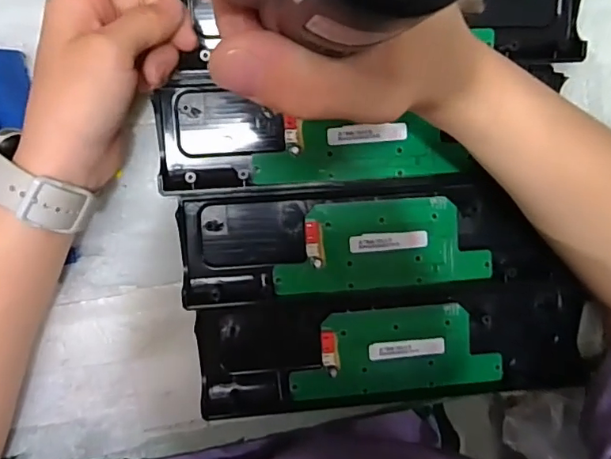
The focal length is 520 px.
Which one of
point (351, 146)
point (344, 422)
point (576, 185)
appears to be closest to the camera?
point (576, 185)

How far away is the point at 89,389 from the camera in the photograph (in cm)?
31.9

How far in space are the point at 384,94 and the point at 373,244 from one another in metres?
0.183

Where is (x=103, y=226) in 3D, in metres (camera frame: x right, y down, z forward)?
(-0.125, -0.002, 0.319)

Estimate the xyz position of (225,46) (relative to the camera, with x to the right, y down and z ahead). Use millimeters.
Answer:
(-20, -46, 130)

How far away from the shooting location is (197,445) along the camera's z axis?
1.102 ft

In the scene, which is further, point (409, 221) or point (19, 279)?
point (409, 221)

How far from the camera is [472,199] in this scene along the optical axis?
0.332 m

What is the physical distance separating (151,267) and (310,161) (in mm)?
119

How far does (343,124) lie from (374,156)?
2.8 centimetres

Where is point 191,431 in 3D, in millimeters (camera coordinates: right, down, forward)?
(-74, 131, 334)

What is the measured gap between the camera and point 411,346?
32.8cm

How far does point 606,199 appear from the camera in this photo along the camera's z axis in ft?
0.818

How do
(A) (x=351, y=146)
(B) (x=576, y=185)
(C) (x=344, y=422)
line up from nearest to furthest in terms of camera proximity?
(B) (x=576, y=185) < (A) (x=351, y=146) < (C) (x=344, y=422)

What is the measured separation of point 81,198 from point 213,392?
0.146m

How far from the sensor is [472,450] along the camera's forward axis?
118.4 cm

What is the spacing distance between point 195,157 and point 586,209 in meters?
0.218

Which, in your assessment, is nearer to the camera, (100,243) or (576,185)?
(576,185)

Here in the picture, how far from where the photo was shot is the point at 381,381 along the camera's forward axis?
33.0cm

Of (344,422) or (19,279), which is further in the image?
(344,422)

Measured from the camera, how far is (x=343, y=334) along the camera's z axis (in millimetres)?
325

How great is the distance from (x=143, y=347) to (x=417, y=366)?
174 millimetres

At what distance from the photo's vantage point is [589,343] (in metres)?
0.351
